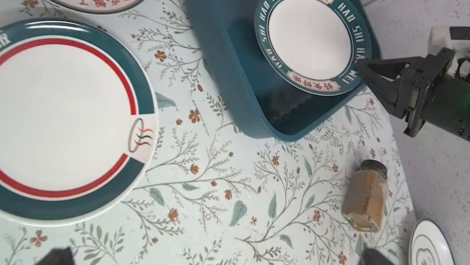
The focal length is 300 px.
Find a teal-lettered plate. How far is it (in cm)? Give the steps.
Position in the image: (48, 120)
Edge pixels: (44, 19), (52, 224)
Apparent size = sqrt((52 - 44)**2 + (224 - 19)**2) = 205 px
Actual size ~ 17.7 cm
Distance = focal length * actual size / apparent size = 300 * 17.7 / 205 = 25.9 cm
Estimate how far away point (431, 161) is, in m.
0.654
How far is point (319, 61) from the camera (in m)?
0.440
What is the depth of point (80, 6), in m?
0.320
